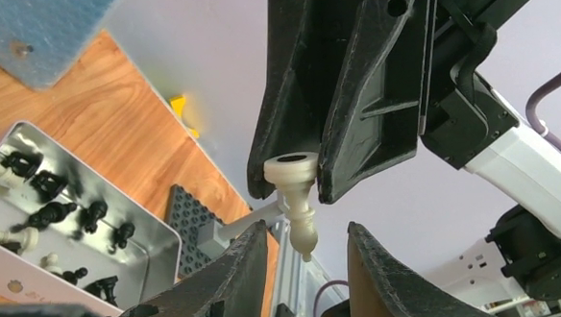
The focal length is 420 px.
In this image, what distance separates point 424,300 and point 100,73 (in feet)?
1.84

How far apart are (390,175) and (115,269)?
1.722ft

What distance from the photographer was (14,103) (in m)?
0.42

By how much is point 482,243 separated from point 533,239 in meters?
0.06

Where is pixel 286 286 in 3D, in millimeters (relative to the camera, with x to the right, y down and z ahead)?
(12, 223, 711)

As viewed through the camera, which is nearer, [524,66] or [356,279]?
[356,279]

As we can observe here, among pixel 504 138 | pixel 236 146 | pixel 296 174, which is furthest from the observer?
pixel 236 146

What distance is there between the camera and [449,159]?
1.036ft

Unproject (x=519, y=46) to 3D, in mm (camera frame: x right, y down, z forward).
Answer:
(375, -176, 634)

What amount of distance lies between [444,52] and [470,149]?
0.252ft

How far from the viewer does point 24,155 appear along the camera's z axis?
377 mm

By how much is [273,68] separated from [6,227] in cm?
29.6

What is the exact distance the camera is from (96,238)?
0.42 m

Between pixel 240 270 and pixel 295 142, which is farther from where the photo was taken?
pixel 295 142

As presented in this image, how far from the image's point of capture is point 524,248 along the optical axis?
1.401 feet

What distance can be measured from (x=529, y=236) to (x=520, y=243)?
1.3cm

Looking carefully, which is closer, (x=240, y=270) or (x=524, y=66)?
(x=240, y=270)

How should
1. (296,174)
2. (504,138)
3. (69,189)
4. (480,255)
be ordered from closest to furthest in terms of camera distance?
(296,174)
(504,138)
(69,189)
(480,255)

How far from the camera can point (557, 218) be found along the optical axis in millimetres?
368

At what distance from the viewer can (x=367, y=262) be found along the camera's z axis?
0.10 metres

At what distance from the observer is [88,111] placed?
502mm

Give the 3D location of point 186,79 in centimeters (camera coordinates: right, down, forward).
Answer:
(-15.7, -13.4, 72.7)

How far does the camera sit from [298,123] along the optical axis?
0.17 meters
